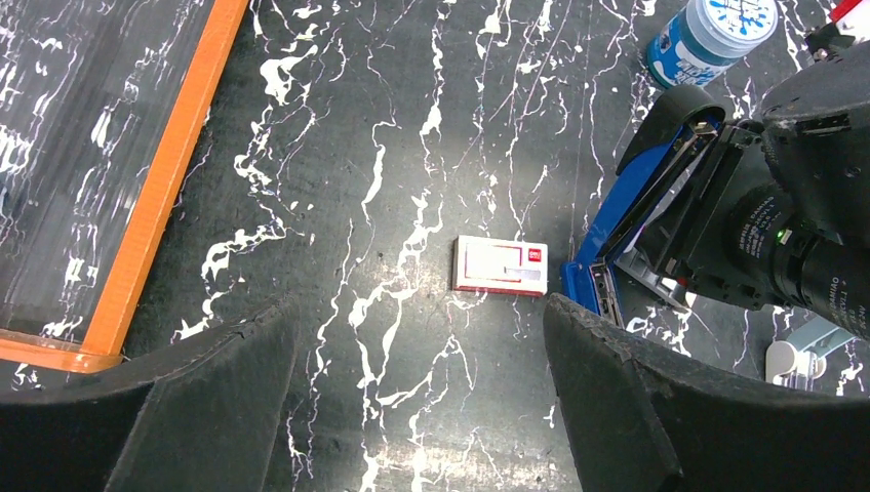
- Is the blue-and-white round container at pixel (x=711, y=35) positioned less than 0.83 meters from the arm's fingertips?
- Yes
